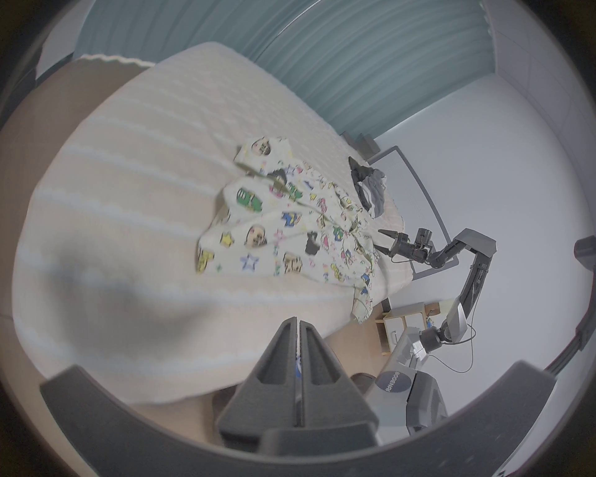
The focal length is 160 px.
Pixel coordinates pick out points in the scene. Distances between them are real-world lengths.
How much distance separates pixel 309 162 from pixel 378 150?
5.695ft

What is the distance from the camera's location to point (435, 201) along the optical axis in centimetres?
127.2

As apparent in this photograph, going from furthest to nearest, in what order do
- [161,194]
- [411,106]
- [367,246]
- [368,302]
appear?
[411,106] → [367,246] → [368,302] → [161,194]

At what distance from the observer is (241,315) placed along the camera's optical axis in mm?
188

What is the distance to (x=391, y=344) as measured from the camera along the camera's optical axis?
3.742 ft

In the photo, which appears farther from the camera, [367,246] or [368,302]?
[367,246]

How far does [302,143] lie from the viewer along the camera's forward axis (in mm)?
578

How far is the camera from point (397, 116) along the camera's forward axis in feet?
4.89

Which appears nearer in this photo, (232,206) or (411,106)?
(232,206)

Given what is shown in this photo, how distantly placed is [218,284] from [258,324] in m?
0.08

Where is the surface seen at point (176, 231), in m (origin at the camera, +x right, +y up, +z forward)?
(-0.150, 0.009, 0.171)

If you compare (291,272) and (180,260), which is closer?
(180,260)

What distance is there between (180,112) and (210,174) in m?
0.18

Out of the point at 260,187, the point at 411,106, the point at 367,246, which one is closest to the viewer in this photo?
the point at 260,187

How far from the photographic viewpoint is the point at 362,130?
1.75m

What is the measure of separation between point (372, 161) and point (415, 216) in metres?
0.87

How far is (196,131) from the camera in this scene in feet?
0.81

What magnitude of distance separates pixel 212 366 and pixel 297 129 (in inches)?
30.62

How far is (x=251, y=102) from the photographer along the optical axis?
43.8cm

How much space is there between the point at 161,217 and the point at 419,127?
2419 millimetres

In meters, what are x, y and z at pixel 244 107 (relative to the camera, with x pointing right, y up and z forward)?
(-0.162, 0.401, 0.397)

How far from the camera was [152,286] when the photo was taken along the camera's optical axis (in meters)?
0.13

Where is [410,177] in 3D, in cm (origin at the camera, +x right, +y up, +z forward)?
(122.3, 65.5, 145.8)
